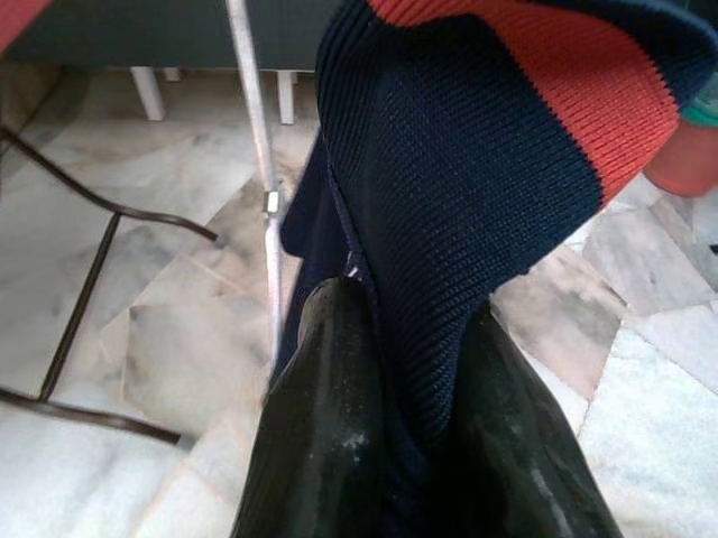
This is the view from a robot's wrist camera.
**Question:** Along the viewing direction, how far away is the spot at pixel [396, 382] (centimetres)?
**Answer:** I'd estimate 6.3 centimetres.

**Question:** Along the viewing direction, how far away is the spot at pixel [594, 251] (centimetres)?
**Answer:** I'd estimate 108.6 centimetres.

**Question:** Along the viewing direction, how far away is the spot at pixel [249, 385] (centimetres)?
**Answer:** I'd estimate 81.1 centimetres.

